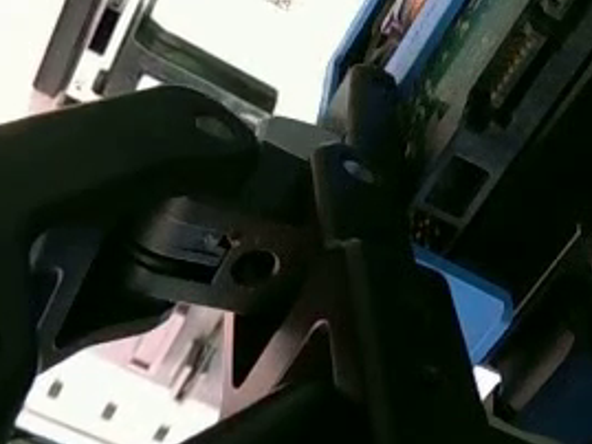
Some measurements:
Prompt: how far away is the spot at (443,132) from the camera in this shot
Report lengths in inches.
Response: 5.1 inches from the camera.

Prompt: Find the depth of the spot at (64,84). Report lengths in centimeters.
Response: Looks like 31.6 centimeters.

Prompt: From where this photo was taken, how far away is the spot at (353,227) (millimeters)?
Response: That's 103 millimeters.

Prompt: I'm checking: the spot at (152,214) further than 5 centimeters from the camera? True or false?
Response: true

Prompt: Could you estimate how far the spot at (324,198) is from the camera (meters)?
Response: The camera is 0.108 meters from the spot at (324,198).

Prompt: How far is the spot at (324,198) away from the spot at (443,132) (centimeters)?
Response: They're about 3.0 centimeters apart.

